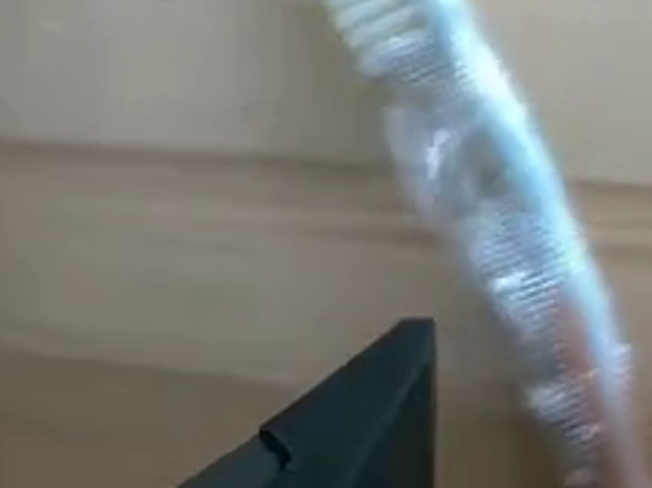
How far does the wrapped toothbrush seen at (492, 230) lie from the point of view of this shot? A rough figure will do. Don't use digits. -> One hundred eleven millimetres
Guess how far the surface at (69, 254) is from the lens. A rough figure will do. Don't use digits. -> One hundred twenty-nine millimetres
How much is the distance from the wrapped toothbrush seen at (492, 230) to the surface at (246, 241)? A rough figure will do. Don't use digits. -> Thirty-four millimetres
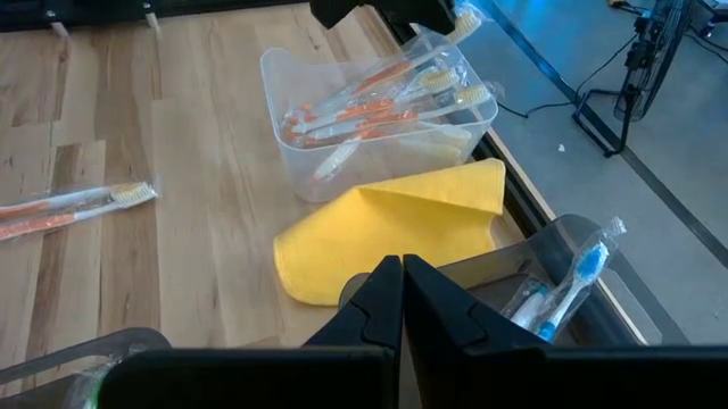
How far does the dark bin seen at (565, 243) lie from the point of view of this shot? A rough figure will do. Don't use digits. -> Two hundred seventy millimetres
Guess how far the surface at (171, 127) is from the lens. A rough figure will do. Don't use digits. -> Three hundred ninety-one millimetres
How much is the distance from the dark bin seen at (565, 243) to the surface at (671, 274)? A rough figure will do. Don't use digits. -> One thousand four hundred ninety-five millimetres
